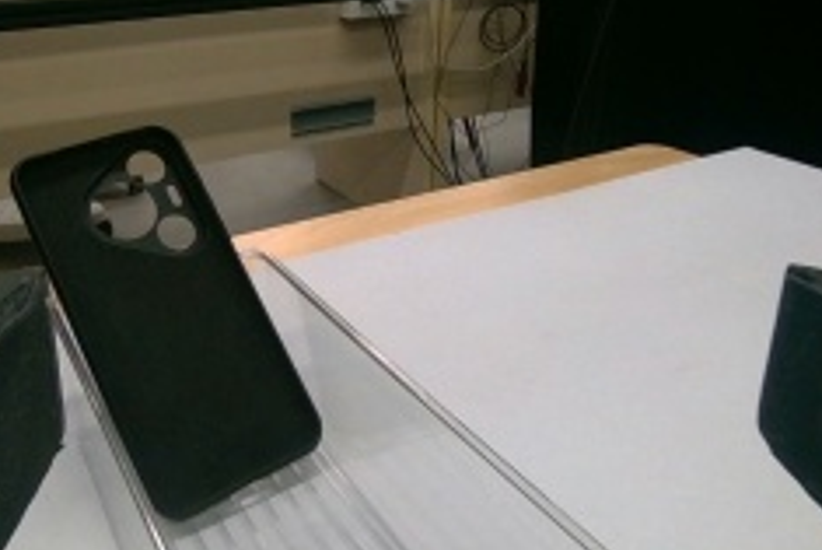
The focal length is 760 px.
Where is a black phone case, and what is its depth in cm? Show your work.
Position in the image: (215, 418)
Opposite edges: (79, 146), (246, 481)
Size in pixels = √((246 - 79)² + (481 - 146)²) = 374 px
Physical size ≈ 16.4 cm
Distance from the camera = focal length × physical size / size in pixels = 760 × 16.4 / 374 = 33.3 cm
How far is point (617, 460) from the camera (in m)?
0.332
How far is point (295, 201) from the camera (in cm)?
221.7
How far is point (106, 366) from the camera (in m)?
0.308
